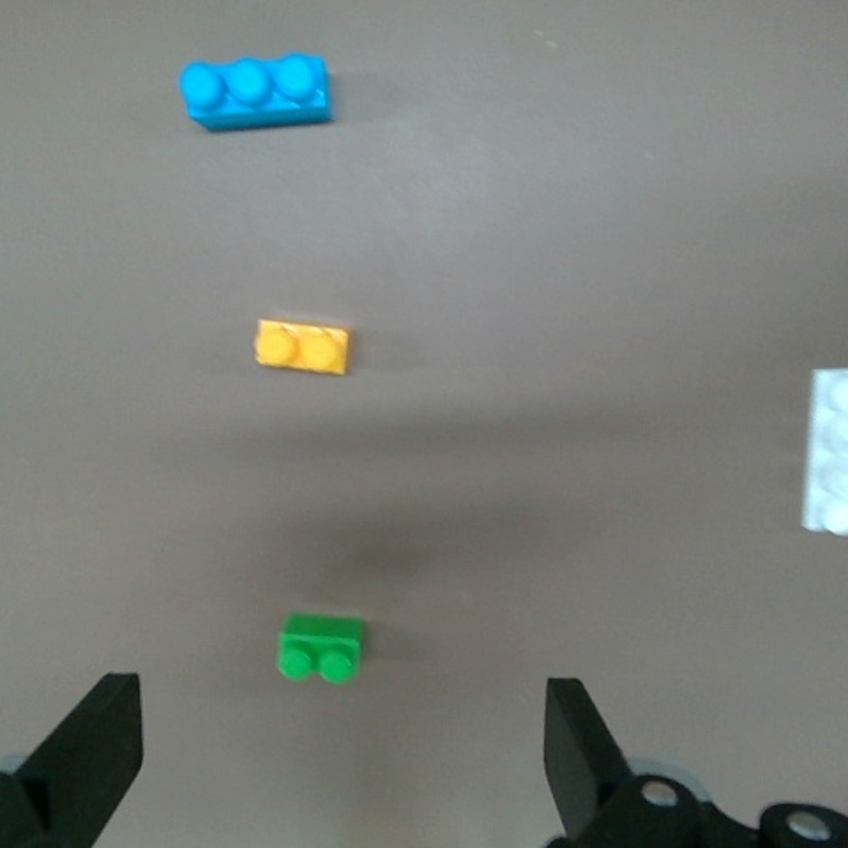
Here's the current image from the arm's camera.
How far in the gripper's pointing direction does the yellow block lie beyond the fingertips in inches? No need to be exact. 13
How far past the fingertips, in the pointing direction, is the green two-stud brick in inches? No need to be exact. 14
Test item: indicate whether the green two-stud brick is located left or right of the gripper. left
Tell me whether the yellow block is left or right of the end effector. left
